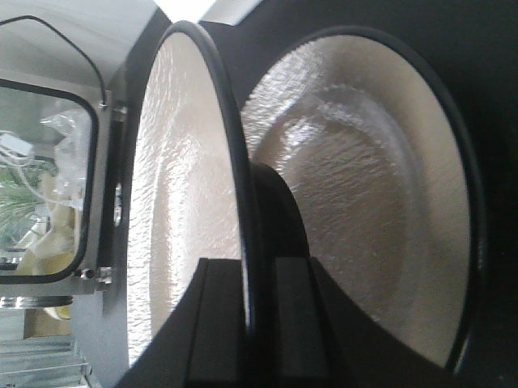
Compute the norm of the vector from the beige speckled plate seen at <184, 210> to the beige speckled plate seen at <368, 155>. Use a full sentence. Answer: The actual distance between the beige speckled plate seen at <184, 210> and the beige speckled plate seen at <368, 155> is close to 11.0 centimeters.
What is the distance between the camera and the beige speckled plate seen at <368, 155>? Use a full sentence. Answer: The camera sees the beige speckled plate seen at <368, 155> at a depth of 21.3 centimeters.
